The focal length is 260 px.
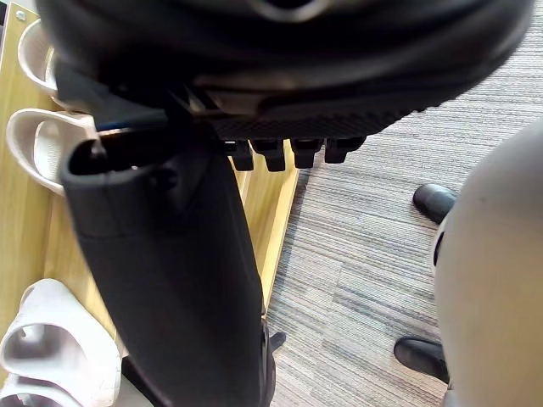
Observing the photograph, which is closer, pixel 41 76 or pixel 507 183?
pixel 507 183

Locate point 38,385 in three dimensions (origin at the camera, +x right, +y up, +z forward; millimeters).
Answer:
(-286, -214, 292)

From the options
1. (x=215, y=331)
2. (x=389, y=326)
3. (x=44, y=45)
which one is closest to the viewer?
(x=215, y=331)

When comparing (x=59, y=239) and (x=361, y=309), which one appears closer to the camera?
(x=59, y=239)

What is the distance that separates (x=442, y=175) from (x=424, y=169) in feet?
0.114

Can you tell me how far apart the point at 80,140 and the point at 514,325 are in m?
0.357

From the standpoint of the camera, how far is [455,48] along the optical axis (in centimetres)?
4.2

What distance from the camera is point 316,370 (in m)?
0.619

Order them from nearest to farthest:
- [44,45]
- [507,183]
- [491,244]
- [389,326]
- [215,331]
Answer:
1. [215,331]
2. [507,183]
3. [491,244]
4. [44,45]
5. [389,326]

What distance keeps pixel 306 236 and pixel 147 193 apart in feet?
2.016

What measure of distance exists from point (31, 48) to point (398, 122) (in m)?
0.590

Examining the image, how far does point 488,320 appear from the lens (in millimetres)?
122

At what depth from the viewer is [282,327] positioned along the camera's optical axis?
0.668 m

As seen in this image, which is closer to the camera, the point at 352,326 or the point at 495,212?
the point at 495,212

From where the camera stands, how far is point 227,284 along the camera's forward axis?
2.38 inches

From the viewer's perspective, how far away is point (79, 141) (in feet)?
0.839

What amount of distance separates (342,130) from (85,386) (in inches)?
14.40

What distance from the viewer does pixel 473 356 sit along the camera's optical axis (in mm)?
127

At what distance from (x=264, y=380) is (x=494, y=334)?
11.2 cm

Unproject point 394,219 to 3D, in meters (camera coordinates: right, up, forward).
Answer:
(0.251, -0.027, 0.551)

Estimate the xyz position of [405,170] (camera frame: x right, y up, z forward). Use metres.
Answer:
(0.270, 0.078, 0.545)

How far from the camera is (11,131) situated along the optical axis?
0.771 ft

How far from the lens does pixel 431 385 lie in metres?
0.505
